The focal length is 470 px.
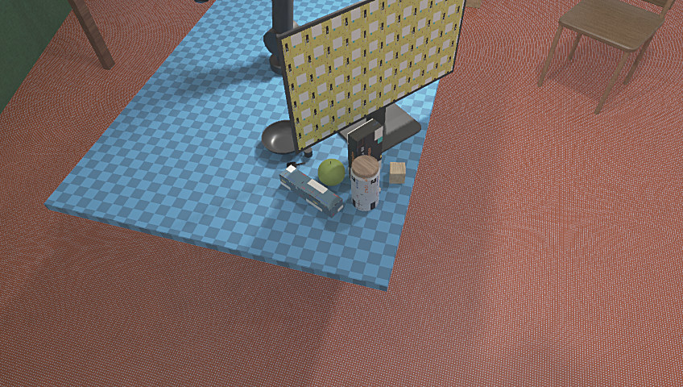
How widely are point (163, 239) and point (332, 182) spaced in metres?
1.415

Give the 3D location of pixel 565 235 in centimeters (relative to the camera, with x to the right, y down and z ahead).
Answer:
(109.5, 20.2, 227.1)

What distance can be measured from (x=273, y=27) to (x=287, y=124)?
1.115 ft

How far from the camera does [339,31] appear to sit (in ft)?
3.535

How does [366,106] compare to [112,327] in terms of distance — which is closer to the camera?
[366,106]

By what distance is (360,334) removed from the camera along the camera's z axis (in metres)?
2.000

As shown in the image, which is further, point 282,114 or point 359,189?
point 282,114

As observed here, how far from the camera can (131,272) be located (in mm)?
2233

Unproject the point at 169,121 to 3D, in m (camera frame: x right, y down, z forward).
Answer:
(-0.551, -0.231, 1.492)

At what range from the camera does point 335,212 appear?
48.41 inches

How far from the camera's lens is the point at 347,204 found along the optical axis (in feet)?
4.124

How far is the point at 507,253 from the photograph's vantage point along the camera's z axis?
2220mm

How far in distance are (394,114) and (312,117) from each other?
35.0 cm

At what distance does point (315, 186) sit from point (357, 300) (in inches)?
39.28

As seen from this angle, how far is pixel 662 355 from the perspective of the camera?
1896mm

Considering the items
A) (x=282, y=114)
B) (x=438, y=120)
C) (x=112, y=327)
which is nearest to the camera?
(x=282, y=114)

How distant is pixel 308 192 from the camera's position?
1.237m
